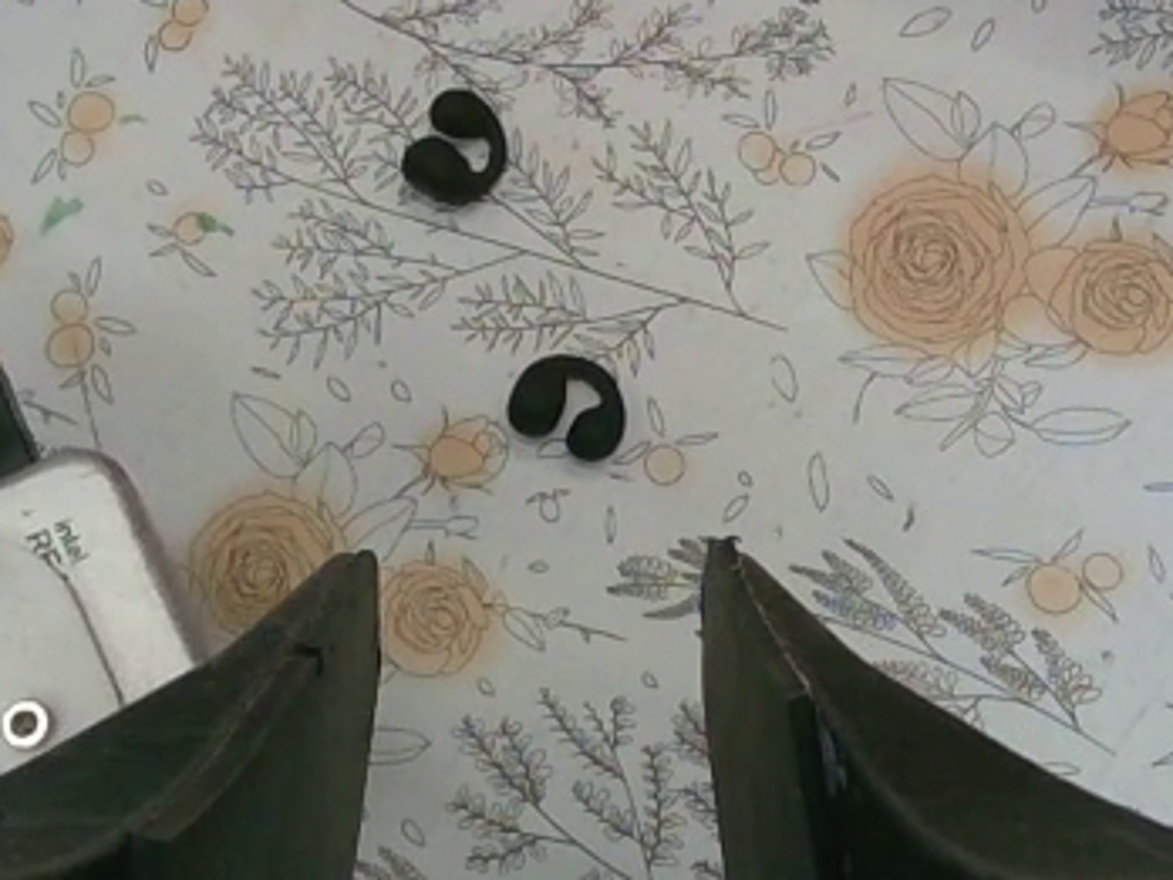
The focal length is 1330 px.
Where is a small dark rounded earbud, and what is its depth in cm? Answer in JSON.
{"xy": [537, 399], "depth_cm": 30.2}
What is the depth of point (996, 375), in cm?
29.7
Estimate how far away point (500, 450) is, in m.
0.311
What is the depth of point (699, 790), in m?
0.293
